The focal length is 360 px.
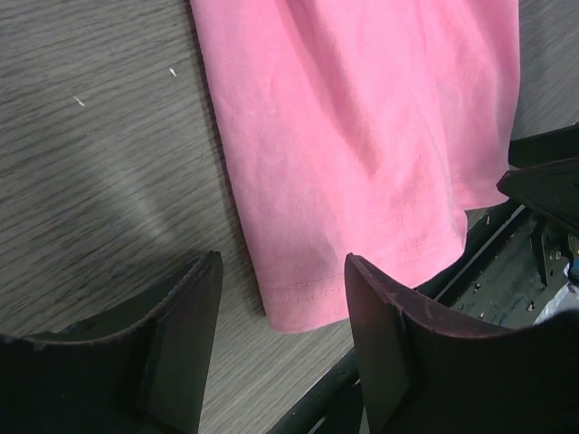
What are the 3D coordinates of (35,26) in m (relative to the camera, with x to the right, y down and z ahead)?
(-0.080, -0.060, 0.110)

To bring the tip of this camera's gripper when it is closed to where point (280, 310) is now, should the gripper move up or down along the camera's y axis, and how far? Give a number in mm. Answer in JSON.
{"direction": "down", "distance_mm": 23}

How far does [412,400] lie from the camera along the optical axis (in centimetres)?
7.2

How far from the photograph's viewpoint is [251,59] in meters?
0.137

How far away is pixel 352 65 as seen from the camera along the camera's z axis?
15.7 centimetres

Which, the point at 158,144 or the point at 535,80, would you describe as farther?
the point at 535,80

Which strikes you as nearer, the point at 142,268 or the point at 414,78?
the point at 142,268

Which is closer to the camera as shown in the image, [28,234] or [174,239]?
[28,234]

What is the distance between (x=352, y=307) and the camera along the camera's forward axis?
13.0 centimetres

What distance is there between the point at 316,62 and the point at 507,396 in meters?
0.140

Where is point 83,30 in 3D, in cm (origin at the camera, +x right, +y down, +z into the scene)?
(-6.9, -6.3, 11.7)

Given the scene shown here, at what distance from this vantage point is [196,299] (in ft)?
0.356

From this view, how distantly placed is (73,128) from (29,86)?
17mm

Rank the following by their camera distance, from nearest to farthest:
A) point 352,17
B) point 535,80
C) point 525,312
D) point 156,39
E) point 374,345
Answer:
point 374,345 → point 156,39 → point 352,17 → point 535,80 → point 525,312

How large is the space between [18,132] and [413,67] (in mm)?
173

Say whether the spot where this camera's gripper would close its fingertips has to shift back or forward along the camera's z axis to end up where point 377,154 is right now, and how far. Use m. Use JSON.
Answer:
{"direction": "forward", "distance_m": 0.021}

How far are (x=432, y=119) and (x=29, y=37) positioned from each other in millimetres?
178

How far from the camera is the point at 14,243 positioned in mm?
114

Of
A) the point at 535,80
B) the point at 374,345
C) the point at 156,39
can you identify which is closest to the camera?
the point at 374,345

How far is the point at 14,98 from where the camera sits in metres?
0.110

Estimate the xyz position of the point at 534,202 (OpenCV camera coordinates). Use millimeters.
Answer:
(142, -9, 205)

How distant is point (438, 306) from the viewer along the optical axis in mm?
90

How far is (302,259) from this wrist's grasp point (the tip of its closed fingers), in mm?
15

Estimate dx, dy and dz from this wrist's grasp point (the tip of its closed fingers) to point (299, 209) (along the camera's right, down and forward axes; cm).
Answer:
(0.8, -2.3, 1.0)

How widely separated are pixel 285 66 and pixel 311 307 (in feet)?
0.348

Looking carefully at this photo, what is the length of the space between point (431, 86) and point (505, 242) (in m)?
0.177

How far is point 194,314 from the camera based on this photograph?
0.348 feet
